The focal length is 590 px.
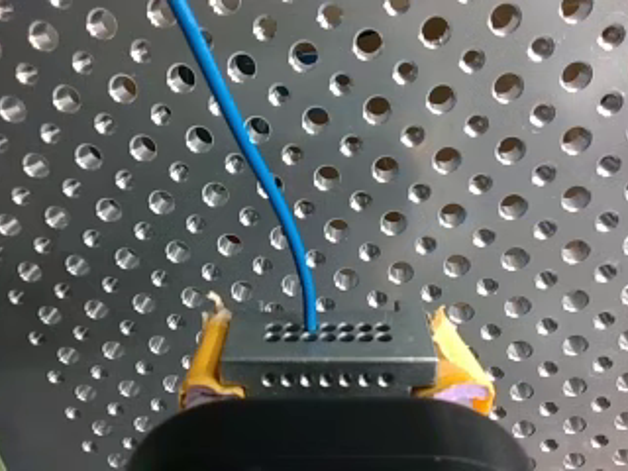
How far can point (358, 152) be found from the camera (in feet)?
0.649

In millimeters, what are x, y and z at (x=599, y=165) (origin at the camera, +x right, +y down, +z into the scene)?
(94, -23, 195)

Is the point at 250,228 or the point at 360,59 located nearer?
the point at 360,59

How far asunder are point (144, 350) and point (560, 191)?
0.169 m

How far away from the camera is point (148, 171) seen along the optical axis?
20.7 centimetres

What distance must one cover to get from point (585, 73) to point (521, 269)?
0.068 metres

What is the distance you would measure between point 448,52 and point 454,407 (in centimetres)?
12.7

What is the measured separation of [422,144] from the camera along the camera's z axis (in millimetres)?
194

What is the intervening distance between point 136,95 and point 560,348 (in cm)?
17.8

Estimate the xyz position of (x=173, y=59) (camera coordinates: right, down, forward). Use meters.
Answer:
(-0.044, -0.055, 0.189)

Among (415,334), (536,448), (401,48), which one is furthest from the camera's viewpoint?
(536,448)

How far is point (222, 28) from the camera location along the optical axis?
0.184 m

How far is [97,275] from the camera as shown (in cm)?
22.7

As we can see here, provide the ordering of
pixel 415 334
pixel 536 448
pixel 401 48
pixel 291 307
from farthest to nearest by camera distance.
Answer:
pixel 536 448
pixel 291 307
pixel 401 48
pixel 415 334

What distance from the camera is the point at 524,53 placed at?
17.9 centimetres

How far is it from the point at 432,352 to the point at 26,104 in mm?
162

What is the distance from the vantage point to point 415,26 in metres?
0.178

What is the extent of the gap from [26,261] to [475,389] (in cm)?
18.3

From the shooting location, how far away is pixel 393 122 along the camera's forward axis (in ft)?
0.628

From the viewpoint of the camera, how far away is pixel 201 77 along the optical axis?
19.0cm

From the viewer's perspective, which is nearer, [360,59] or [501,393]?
[360,59]

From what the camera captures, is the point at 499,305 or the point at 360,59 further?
the point at 499,305

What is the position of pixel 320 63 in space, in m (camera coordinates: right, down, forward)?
(0.002, -0.053, 0.186)
